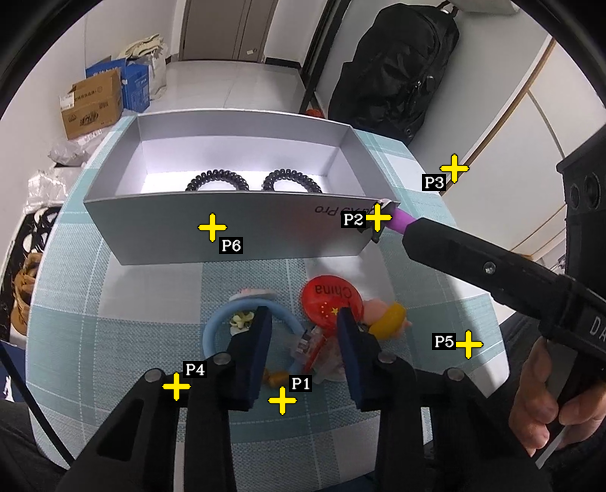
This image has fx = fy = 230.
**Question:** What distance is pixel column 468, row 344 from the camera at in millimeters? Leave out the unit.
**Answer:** 164

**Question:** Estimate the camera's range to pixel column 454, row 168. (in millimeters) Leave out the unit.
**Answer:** 373

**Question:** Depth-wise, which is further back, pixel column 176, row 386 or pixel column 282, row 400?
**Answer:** pixel column 282, row 400

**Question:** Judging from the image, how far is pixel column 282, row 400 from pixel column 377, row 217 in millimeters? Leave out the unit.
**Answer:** 109

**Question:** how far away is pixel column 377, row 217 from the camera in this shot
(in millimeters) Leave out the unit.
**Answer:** 102

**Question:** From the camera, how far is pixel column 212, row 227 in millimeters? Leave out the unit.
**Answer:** 117

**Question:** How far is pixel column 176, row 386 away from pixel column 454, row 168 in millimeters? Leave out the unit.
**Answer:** 519

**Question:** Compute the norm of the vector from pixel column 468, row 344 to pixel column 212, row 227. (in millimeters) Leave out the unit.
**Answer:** 226

